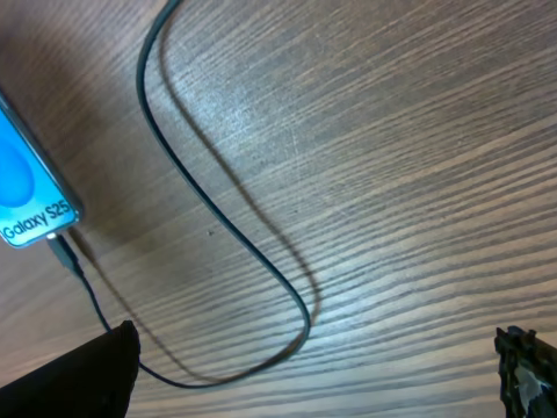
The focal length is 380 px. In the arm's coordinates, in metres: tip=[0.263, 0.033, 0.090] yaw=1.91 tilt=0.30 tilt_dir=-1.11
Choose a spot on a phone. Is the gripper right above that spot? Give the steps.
Phone: pixel (0, 174)
Where the gripper would land: (383, 188)
Gap right in the image ≈ -0.256 m
Gap up in the image ≈ -0.020 m (as if seen from straight overhead; perspective puts the point's pixel above the landing spot)
Image right, in the arm's axes = (cos(yaw), sin(yaw)) = (cos(1.91), sin(1.91)) = (-0.333, 0.943)
Image up, in the arm's axes = (-sin(yaw), cos(yaw)) = (-0.943, -0.333)
Move = gap right · image right + gap up · image up = -0.256 · (-0.333, 0.943) + (-0.020) · (-0.943, -0.333) = (0.104, -0.235) m
New position = tip + move = (0.263, 0.033) + (0.104, -0.235) = (0.367, -0.202) m
Distance to move = √(0.104² + (-0.235)²) = 0.257 m
Lined up (within 0.02 m)? 0.257 ≥ 0.02, so no
